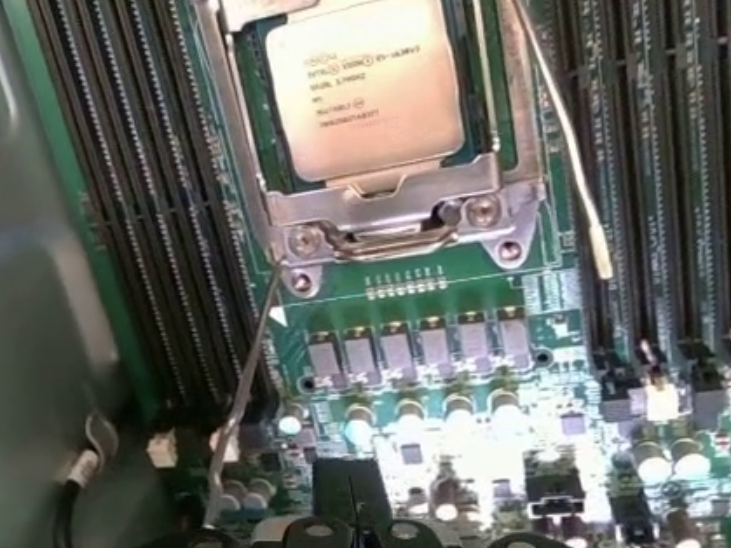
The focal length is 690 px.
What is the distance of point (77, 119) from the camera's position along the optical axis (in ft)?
0.59

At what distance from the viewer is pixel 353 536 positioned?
0.359 ft

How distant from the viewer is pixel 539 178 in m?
0.17

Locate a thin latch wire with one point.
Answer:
(243, 404)

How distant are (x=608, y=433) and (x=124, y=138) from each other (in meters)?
0.16

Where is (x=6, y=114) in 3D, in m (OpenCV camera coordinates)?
(-0.096, -0.043, 0.175)

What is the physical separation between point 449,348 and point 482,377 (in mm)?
15

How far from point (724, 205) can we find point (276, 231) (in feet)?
0.36

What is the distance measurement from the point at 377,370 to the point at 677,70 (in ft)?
0.35

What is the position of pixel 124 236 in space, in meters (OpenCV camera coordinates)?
(-0.069, -0.011, 0.192)

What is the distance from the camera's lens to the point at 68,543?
0.564 feet

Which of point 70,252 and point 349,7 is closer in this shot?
point 349,7

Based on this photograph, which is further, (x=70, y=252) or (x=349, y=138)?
(x=70, y=252)

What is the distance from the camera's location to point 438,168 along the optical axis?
171 mm

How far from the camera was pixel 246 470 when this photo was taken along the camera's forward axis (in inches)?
8.58

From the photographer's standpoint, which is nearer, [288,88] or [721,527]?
[288,88]

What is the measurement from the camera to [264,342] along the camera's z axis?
200 millimetres

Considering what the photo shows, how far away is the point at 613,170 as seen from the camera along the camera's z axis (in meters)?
0.17
